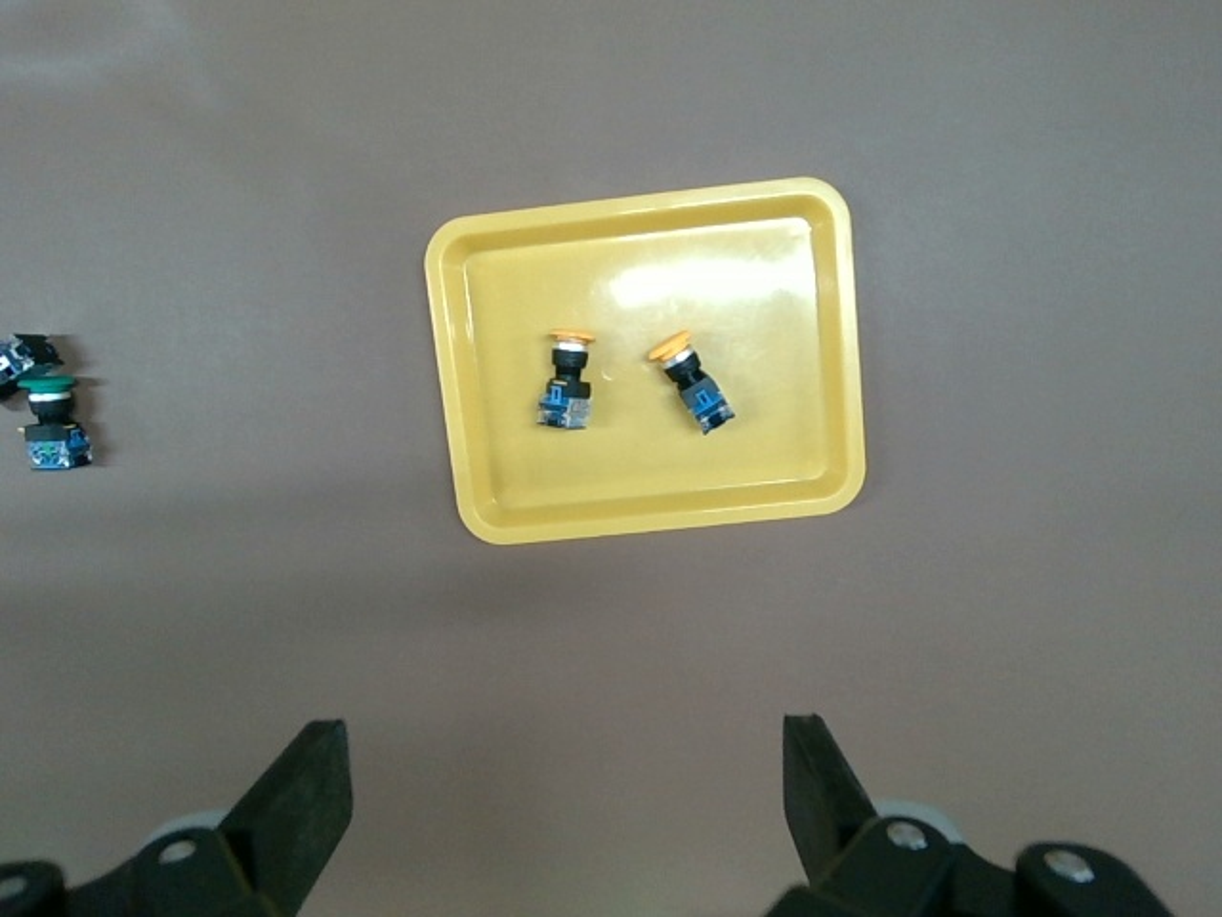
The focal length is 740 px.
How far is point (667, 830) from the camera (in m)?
0.67
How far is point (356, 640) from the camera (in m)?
0.66
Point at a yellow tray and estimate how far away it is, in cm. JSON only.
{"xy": [745, 266], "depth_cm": 59.8}
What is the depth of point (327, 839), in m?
0.14
